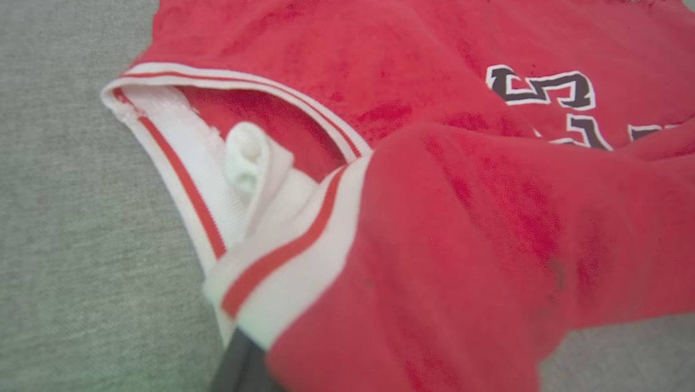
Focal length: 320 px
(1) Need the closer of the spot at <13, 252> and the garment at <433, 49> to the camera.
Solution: spot at <13, 252>
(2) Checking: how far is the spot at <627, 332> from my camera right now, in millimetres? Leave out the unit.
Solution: 117
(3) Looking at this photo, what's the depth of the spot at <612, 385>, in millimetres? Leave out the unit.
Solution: 108
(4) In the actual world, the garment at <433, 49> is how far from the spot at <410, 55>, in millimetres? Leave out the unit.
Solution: 11
